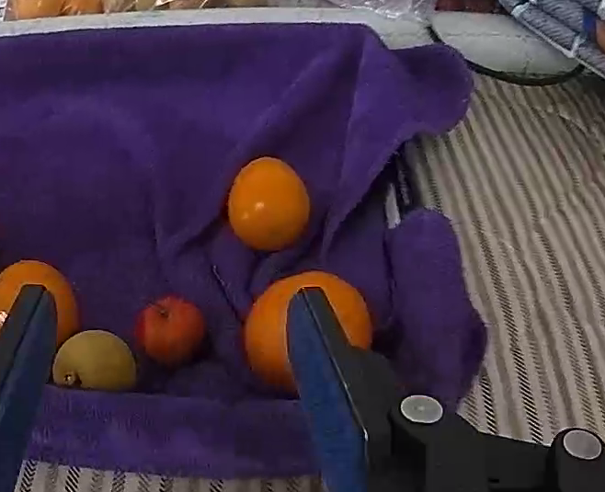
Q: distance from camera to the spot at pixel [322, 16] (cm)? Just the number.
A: 28.9
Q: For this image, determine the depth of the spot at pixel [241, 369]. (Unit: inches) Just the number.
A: 7.5
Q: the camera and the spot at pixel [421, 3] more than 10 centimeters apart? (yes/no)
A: yes
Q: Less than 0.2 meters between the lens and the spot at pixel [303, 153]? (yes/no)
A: no
